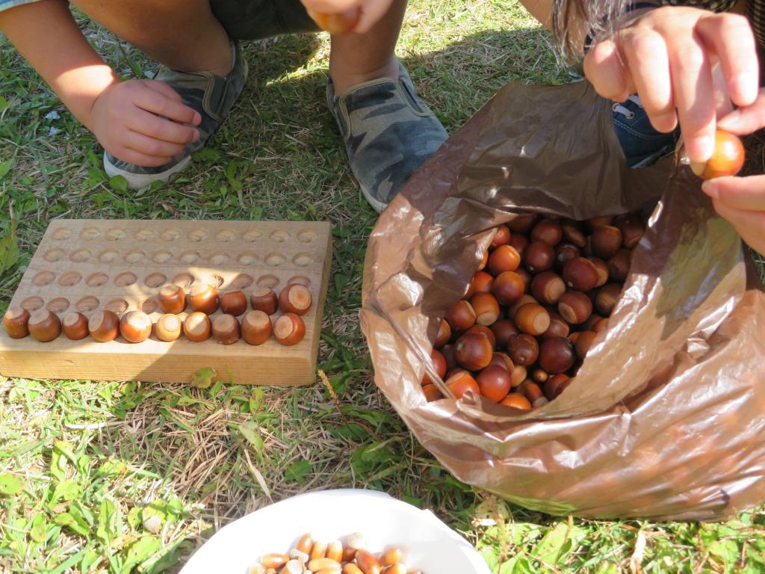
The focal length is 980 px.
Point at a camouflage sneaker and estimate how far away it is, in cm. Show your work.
Position in the image: (385, 134)
Endpoints: (377, 81), (392, 198)
Span in the image = √((392 - 377)² + (198 - 81)²) = 118 px
Physical span ≈ 11.5 cm
Distance from the camera = focal length · physical span / span in the image = 980 · 11.5 / 118 = 95.5 cm
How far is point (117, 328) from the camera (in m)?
0.806
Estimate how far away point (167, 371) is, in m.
0.807
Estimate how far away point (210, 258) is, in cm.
85.3
